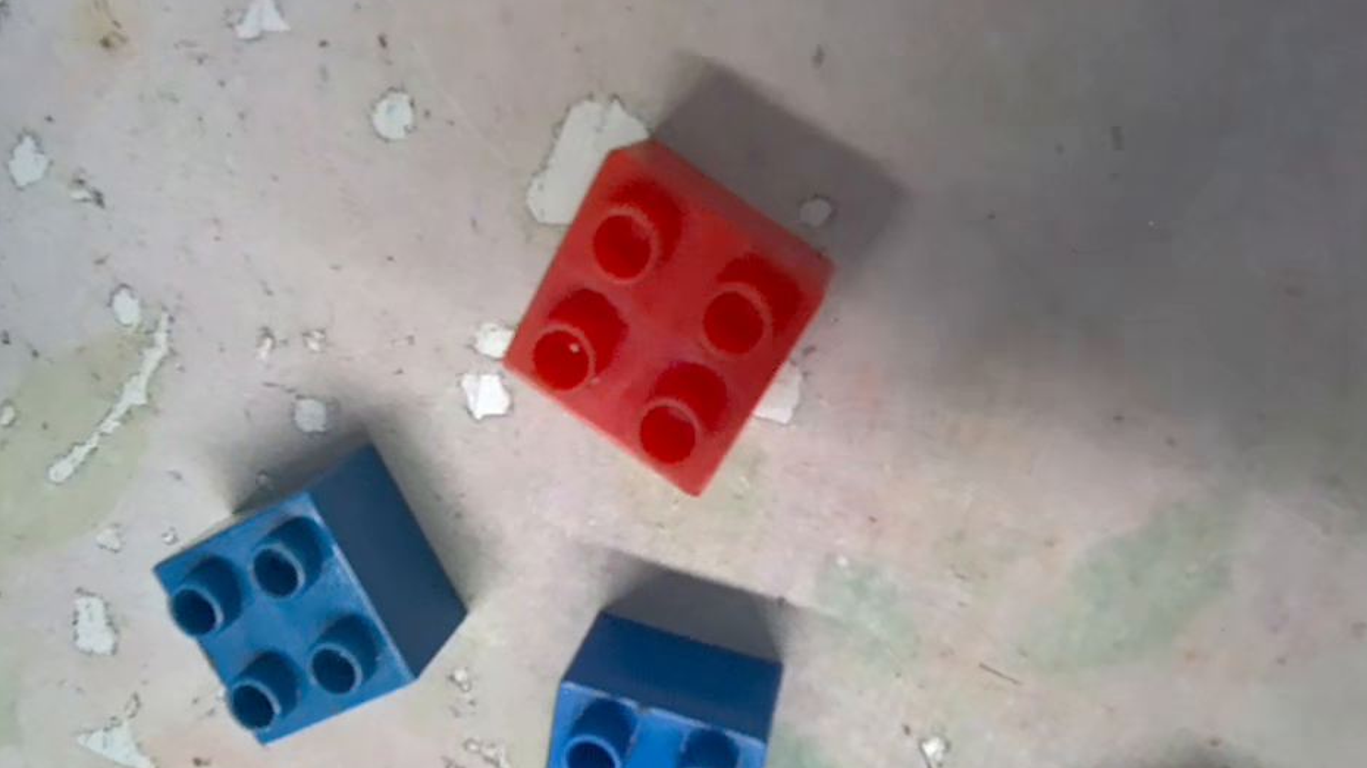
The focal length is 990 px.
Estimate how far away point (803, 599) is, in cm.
15.6
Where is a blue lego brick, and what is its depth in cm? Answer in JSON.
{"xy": [314, 596], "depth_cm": 14.9}
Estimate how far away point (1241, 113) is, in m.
0.127
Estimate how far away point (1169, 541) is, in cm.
14.3
